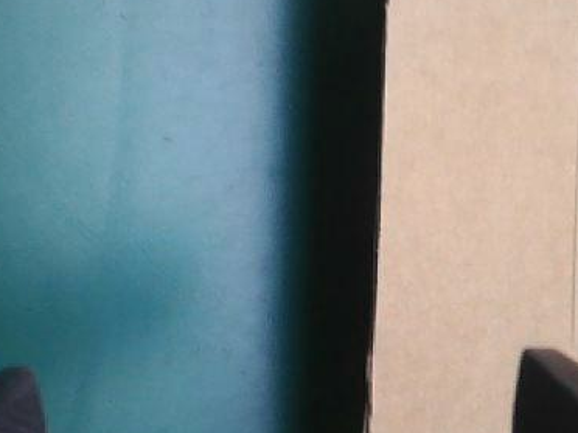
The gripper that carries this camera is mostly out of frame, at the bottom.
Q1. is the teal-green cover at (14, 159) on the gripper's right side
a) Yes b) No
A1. b

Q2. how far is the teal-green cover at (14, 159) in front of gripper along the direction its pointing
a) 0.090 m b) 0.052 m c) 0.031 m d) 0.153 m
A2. a

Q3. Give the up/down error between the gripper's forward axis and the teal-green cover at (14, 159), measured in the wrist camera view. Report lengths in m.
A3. Up by 0.015 m.

